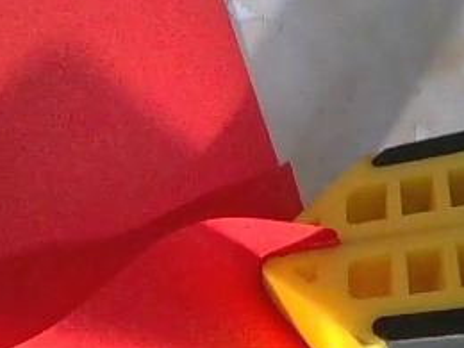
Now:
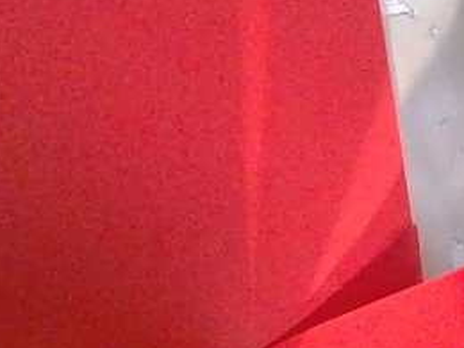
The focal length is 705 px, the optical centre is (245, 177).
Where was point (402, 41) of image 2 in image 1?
[255, 37]
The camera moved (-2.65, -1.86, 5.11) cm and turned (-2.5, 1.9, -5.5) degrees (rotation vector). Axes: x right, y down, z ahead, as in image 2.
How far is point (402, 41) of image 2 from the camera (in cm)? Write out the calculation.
In image 1: (255, 37)
Lens distortion: small
With the camera's turn undone = (255, 37) rotated by (2.5, -1.9, 5.5) degrees = (247, 5)
Parallax in x = 247 − 402 = -155 px
Pixels from centre = 247 − 245 = 2 px
Depth = (focal length × move right − pixels from centre × move ahead) ÷ parallax = (705 × (-2.65) − 2 × 5.11) ÷ (-155) = (-1868.25 − 10.22) ÷ (-155) = -1878.47 ÷ (-155) = 12.1 cm
